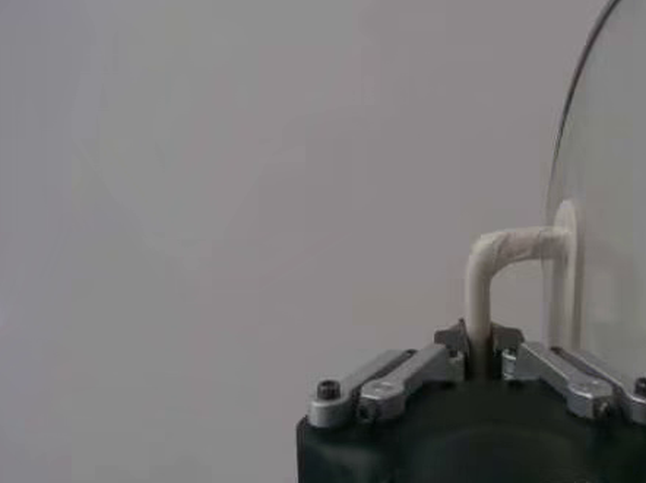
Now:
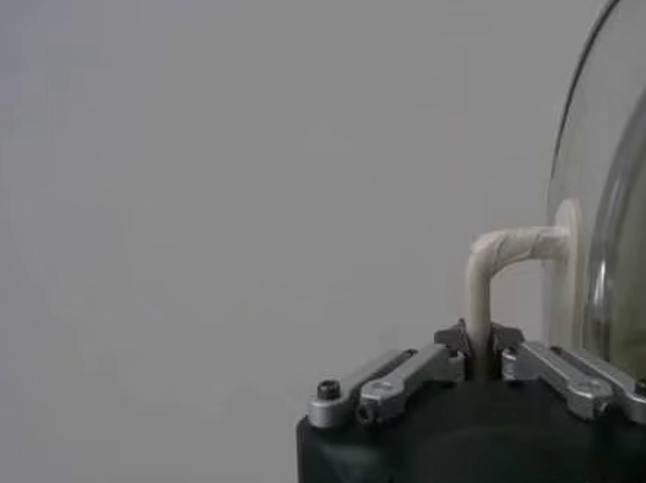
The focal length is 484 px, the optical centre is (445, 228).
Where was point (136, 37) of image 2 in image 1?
out of view
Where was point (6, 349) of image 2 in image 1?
[240, 30]
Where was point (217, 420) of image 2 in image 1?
[401, 69]
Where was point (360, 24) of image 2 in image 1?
out of view
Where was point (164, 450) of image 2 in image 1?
[362, 97]
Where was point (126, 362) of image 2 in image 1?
[323, 29]
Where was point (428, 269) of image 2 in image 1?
out of view
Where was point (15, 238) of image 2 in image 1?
out of view
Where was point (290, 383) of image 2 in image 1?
[461, 29]
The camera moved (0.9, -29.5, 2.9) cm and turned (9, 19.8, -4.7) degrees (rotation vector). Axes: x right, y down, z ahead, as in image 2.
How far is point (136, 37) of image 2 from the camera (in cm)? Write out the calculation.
Same point in image 1: out of view, so can't triangulate
Depth: about 52.6 cm
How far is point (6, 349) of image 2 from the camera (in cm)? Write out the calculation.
Same point in image 1: (240, 30)
Lens distortion: small
Corrected for the turn = (240, 30) rotated by (-9, -19.8, 4.7) degrees = (39, 54)
Shift in y = 54 - 349 = -295 px
Pixels from centre = 54 - 228 = -174 px
Depth = (focal length * move down - pixels from centre * move ahead) / shift = (484 * (-29.5) - (-174) * 2.9) / (-295) = (-14278 - (-504.6)) / (-295) = -13773.4 / (-295) = 46.7 cm
